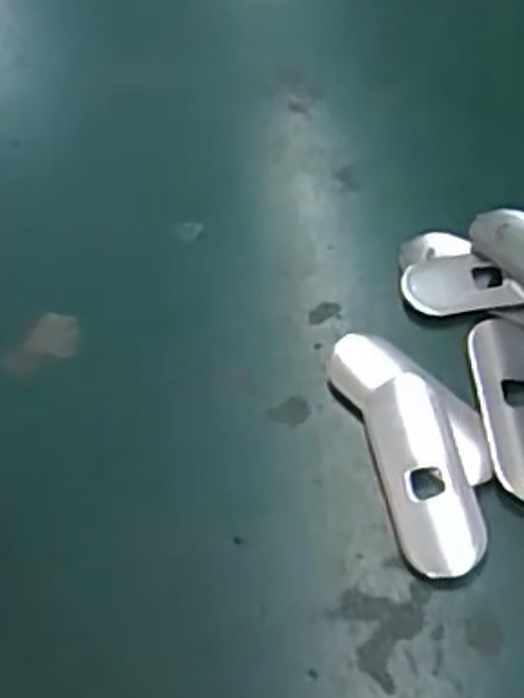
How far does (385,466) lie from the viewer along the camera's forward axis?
24.4 cm

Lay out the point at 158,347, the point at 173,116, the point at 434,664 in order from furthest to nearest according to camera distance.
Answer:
1. the point at 173,116
2. the point at 158,347
3. the point at 434,664

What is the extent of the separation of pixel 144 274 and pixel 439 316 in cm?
8.2

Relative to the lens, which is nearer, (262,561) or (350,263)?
(262,561)

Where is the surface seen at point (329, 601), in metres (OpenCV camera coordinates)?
(0.015, 0.055, 0.231)

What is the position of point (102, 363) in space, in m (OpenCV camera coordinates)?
(-0.041, 0.004, 0.277)

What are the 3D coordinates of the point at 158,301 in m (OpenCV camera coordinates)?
(-0.028, -0.013, 0.286)

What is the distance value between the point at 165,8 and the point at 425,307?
0.15 metres

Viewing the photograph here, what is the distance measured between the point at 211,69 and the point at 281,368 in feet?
0.38

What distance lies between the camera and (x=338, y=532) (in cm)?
24.1

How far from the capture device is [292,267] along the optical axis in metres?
0.29

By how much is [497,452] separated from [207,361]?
0.08 metres

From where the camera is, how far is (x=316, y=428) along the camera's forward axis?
0.26 meters

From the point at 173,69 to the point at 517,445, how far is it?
169 mm

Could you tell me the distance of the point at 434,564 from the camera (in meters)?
0.23

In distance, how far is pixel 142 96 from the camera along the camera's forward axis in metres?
0.33

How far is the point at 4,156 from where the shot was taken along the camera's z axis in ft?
1.07

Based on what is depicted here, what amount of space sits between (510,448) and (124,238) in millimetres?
124

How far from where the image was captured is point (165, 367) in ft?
0.89

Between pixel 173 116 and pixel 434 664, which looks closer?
pixel 434 664

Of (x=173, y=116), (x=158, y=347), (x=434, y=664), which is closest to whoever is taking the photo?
(x=434, y=664)

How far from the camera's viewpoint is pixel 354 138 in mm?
313
